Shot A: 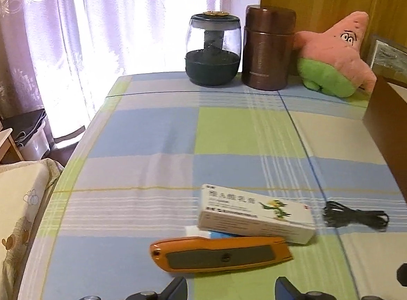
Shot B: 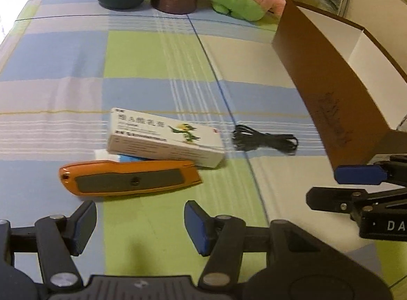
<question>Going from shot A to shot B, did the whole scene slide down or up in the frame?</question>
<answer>up</answer>
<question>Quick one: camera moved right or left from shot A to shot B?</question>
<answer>right</answer>
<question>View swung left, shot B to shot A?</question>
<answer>yes</answer>
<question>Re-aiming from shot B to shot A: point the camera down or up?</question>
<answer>up</answer>
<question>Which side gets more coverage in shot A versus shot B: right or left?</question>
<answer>left</answer>
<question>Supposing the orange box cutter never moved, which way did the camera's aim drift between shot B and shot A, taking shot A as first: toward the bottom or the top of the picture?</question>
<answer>the bottom</answer>
